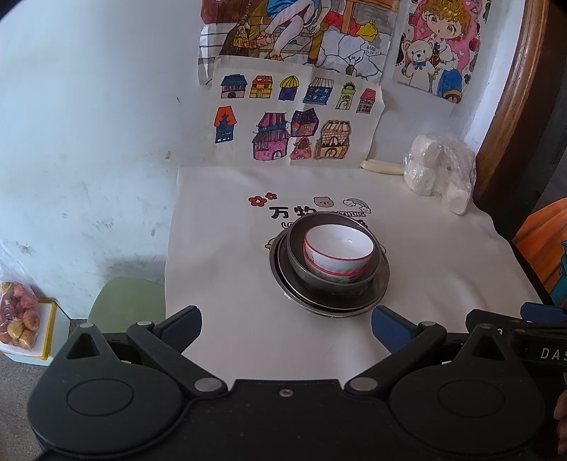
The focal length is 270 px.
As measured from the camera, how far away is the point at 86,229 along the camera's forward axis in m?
0.552

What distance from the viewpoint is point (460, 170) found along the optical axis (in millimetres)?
502

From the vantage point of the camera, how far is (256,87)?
435 mm

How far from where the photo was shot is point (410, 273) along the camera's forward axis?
40.5 cm

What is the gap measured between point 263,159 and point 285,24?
297mm

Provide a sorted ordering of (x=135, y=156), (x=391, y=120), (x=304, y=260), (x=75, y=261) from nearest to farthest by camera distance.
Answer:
(x=304, y=260) < (x=135, y=156) < (x=391, y=120) < (x=75, y=261)

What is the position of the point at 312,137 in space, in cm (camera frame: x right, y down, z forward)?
(5.6, -23.4, 54.5)

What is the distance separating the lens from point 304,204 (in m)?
0.488

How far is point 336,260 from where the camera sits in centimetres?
29.4

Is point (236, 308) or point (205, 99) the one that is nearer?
point (236, 308)

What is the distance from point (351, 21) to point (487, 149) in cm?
50.9

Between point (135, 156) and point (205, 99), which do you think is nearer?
point (205, 99)

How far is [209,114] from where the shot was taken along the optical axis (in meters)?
0.452

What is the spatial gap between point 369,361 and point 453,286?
23.2 cm

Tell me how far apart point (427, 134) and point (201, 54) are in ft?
1.720

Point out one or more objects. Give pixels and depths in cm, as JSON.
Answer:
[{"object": "wall", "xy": [89, 142], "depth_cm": 40.5}, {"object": "white printed cloth", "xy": [220, 270], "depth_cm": 35.4}, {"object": "green stool", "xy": [124, 298], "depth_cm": 56.5}, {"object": "steel plate", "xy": [330, 305], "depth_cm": 30.7}, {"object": "steel bowl", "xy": [301, 261], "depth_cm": 31.6}, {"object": "white ceramic bowl", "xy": [338, 254], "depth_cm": 32.4}]

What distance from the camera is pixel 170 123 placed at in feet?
1.452

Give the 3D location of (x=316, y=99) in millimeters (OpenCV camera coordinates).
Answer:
(61, -296, 479)
